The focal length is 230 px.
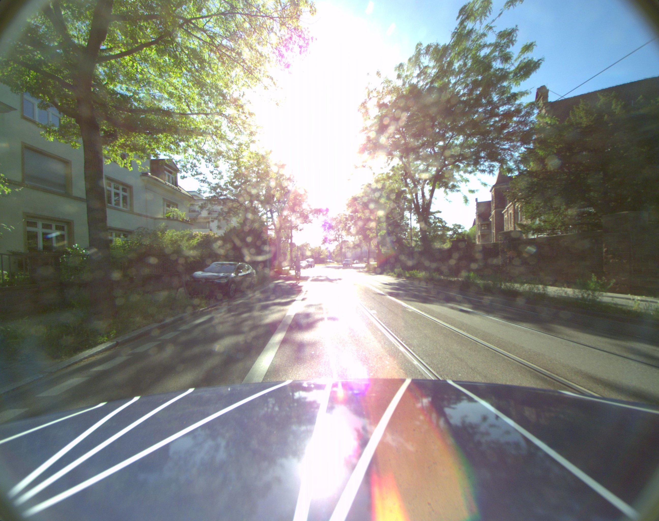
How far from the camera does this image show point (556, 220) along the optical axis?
53.7 ft

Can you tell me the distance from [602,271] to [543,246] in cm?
251

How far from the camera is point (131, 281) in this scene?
10061 millimetres

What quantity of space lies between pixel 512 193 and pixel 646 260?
9710mm

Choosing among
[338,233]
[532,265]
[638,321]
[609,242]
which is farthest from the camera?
[338,233]

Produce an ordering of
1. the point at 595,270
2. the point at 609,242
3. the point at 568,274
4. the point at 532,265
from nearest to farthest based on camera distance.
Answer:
the point at 609,242, the point at 595,270, the point at 568,274, the point at 532,265

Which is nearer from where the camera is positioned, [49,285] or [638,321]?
[638,321]

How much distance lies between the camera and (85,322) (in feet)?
18.2

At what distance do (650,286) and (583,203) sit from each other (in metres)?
8.91

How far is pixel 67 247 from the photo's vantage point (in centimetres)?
1234

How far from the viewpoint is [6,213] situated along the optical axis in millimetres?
9839

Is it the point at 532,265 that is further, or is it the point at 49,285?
the point at 532,265

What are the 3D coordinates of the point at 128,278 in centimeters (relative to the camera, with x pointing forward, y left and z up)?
(977, 855, -64)

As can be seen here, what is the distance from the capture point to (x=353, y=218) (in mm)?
50517

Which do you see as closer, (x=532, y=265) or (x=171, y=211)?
(x=532, y=265)

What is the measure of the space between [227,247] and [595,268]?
28960 millimetres

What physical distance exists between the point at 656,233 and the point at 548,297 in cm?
351

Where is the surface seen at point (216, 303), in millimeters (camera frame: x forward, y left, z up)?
(9703, 4790, -1694)

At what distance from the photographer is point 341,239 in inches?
2872

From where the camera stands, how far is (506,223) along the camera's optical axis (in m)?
50.1

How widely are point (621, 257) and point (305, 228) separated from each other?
3746 cm

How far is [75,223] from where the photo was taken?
12.6m

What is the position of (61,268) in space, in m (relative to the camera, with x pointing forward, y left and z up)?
(7.50, 8.73, -0.17)
